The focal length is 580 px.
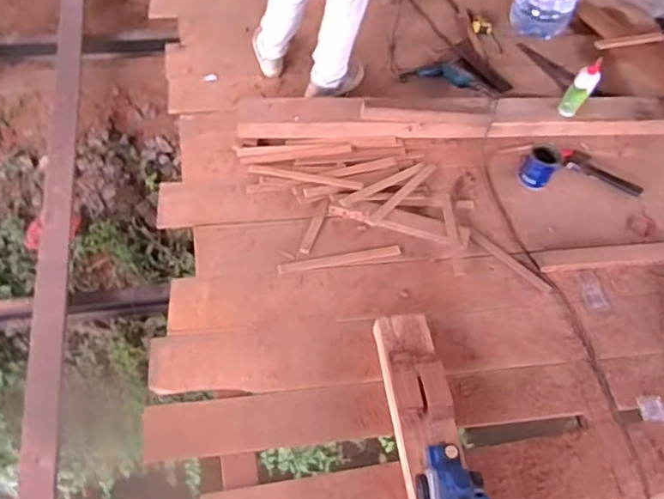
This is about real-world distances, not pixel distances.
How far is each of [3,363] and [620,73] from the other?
2.891 m

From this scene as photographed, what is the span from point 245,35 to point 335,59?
490mm

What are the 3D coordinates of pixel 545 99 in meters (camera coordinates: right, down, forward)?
(0.778, -0.548, 2.183)

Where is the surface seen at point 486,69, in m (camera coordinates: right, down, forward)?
(0.609, -0.709, 2.350)

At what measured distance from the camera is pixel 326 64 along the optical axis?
6.949 ft

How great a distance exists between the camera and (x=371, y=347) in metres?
1.673

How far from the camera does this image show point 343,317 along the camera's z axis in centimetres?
167.5

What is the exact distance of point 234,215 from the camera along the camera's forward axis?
1.886 metres

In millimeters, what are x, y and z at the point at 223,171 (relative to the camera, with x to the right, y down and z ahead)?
(-374, -268, 2000)

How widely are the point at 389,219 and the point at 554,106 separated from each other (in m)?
0.787

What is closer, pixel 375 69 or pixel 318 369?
pixel 318 369

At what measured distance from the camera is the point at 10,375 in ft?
8.399

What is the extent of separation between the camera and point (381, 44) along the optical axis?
92.47 inches

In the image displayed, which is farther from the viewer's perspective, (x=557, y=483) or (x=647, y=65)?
(x=647, y=65)

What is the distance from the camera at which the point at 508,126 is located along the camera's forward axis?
212.7 centimetres

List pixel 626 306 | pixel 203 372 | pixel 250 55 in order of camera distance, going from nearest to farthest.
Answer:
pixel 203 372
pixel 626 306
pixel 250 55

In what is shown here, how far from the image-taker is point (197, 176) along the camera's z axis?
1.974 m

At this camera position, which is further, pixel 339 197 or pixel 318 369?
pixel 339 197

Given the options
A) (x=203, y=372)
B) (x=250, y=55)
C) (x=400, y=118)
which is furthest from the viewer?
(x=250, y=55)

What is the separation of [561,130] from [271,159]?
1.041 meters

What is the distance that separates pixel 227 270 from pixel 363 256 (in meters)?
0.425

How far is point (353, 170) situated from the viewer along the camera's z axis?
207.1 centimetres

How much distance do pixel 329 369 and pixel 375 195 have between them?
63.3cm
